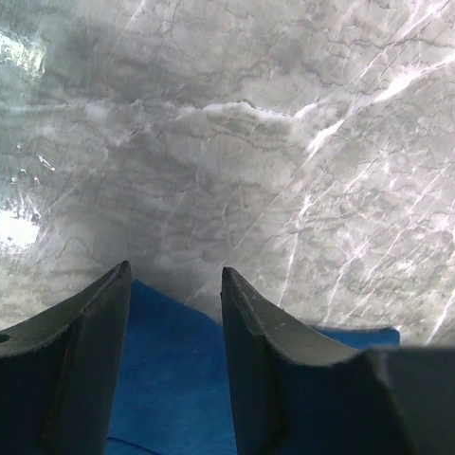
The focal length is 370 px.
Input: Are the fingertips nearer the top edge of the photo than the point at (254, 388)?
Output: yes
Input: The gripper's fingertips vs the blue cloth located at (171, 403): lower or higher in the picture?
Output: higher
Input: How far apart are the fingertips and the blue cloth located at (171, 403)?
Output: 3.7 inches
